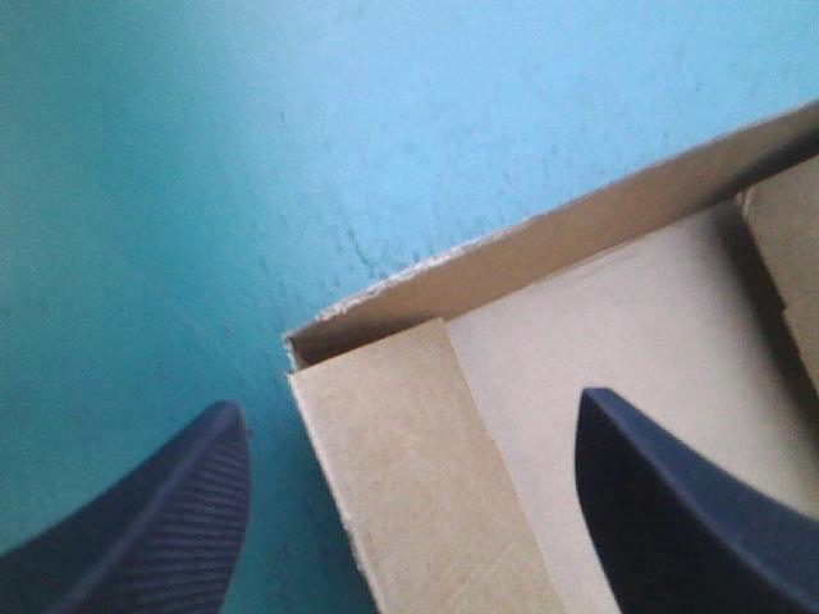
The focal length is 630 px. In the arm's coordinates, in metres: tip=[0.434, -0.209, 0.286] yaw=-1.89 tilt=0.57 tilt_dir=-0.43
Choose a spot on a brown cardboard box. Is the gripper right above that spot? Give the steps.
Brown cardboard box: at (658, 284)
Spot straight below the gripper: (383, 420)
Offset right in the image: about 0.144 m
Offset up in the image: about 0.064 m
Image right, in the arm's axes = (cos(yaw), sin(yaw)) = (cos(-1.89), sin(-1.89)) = (-0.314, -0.949)
Image up, in the arm's axes = (-sin(yaw), cos(yaw)) = (0.949, -0.314)
Move = offset right * image right + offset up * image up = 0.144 * (-0.314, -0.949) + 0.064 * (0.949, -0.314) = (0.016, -0.157) m
New position = tip + move = (0.434, -0.209) + (0.016, -0.157) = (0.450, -0.366) m
Distance to move = sqrt(0.016^2 + (-0.157)^2) = 0.158 m
Lined up (within 0.02 m)? 0.158 >= 0.02, so no
